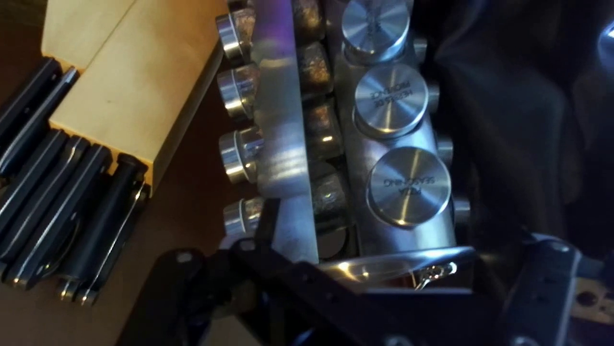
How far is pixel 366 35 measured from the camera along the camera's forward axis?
22.3 centimetres

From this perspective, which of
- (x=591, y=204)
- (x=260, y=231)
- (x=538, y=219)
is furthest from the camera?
(x=591, y=204)

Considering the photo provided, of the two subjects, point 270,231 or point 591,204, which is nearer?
point 270,231

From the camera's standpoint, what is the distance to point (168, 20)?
37.6cm

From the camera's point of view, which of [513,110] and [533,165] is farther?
[513,110]

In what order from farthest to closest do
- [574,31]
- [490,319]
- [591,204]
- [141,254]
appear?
[141,254]
[574,31]
[591,204]
[490,319]

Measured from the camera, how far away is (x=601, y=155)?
0.290 m

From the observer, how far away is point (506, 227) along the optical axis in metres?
0.132

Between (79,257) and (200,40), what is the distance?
24.4 centimetres

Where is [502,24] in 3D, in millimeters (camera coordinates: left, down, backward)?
(-183, -142, -334)

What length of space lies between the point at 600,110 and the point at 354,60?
0.710 ft

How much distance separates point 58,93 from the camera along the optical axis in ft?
1.033

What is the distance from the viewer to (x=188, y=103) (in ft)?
1.205

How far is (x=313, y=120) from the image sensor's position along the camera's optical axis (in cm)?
24.1

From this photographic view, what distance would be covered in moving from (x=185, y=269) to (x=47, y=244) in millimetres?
242

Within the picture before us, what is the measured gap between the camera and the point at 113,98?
12.74 inches

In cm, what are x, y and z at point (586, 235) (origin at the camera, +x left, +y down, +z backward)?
(-22.1, 4.9, -28.1)

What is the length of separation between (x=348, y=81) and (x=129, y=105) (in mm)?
213

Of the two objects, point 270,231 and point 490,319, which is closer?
point 490,319

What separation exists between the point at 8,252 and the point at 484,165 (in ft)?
1.242

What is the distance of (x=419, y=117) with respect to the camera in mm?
202

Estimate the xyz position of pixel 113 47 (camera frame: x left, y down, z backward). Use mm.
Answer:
(191, -123, -343)

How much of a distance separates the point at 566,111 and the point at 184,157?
39.4cm
